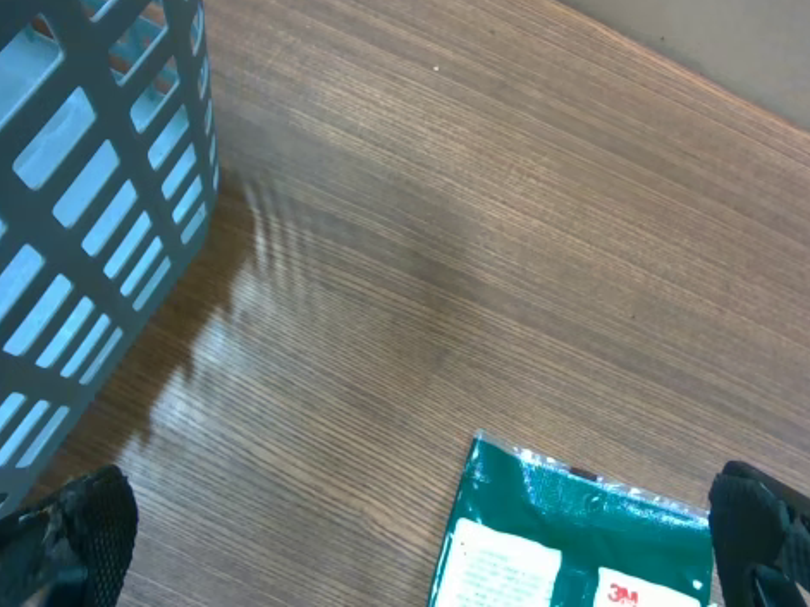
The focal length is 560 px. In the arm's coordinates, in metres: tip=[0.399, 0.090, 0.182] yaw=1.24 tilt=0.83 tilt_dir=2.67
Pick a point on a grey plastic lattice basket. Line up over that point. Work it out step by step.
Grey plastic lattice basket: at (49, 165)
Where the gripper would land: (364, 507)
Offset right in the image ≈ -0.094 m
Offset up in the image ≈ 0.081 m
Image right, in the arm's axes = (cos(yaw), sin(yaw)) = (cos(1.24), sin(1.24)) = (0.325, 0.946)
Image up, in the arm's axes = (-sin(yaw), cos(yaw)) = (-0.946, 0.325)
Move = offset right · image right + offset up · image up = -0.094 · (0.325, 0.946) + 0.081 · (-0.946, 0.325) = (-0.107, -0.063) m
New position = tip + move = (0.399, 0.090) + (-0.107, -0.063) = (0.292, 0.027) m
Length of the move = √((-0.107)² + (-0.063)²) = 0.124 m
Lined up before the move (within 0.02 m)? 0.124 ≥ 0.02, so no
